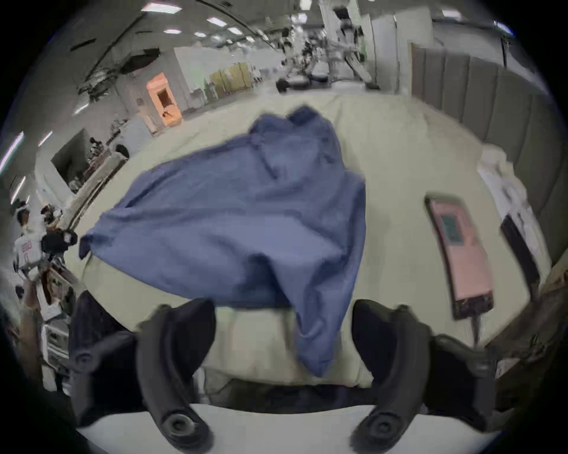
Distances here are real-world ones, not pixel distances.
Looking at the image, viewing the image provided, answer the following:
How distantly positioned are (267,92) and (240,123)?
491.4 cm

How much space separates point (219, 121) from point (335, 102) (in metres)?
0.488

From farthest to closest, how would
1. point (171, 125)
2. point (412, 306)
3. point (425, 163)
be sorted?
point (171, 125), point (425, 163), point (412, 306)

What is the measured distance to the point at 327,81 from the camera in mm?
3138

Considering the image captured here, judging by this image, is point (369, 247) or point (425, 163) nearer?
point (369, 247)

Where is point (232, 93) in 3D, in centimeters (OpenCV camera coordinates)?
(-222.8, -575.3, 547.4)

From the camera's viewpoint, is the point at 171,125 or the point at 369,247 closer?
the point at 369,247

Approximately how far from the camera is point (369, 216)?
18.6 centimetres

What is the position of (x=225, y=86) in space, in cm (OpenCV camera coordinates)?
(-250.9, -606.8, 528.3)

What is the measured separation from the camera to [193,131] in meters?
0.610

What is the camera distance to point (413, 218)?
0.172 m

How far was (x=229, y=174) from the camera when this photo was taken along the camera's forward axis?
0.902ft

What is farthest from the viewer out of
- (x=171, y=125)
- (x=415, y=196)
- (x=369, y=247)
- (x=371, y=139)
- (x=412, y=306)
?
(x=171, y=125)

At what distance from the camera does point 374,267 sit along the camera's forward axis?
0.498 ft

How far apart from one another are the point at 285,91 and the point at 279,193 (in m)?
3.772

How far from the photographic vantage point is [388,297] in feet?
0.432

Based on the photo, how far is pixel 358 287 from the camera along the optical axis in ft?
0.474

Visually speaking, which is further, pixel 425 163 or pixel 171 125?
pixel 171 125

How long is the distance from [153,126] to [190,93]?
7.292 feet

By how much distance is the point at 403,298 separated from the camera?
12.6 centimetres

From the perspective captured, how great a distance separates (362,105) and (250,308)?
670 mm

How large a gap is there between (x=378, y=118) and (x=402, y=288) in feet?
1.502

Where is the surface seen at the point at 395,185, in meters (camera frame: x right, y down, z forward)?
(0.163, -0.061, 0.207)
